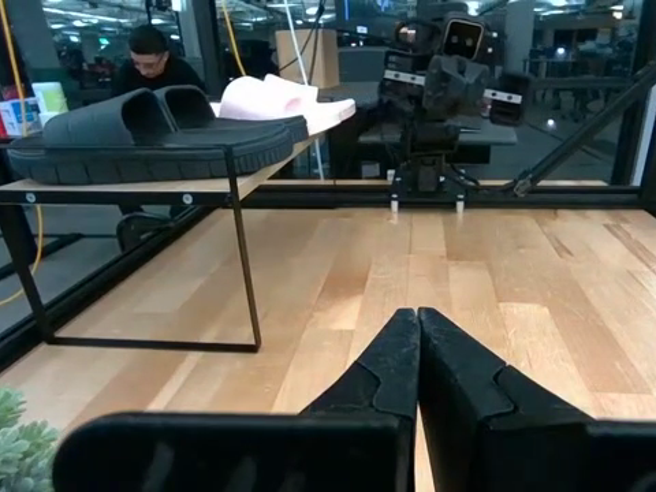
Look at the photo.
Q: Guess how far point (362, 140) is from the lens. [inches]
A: Somewhere near 41 inches.
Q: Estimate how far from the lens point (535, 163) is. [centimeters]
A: Estimated at 91 centimeters.
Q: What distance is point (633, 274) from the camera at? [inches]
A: 19 inches or so.
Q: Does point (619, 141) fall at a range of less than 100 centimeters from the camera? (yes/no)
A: yes
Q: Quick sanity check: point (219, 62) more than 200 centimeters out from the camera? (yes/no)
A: no
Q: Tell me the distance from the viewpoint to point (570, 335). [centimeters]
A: Around 38 centimeters.
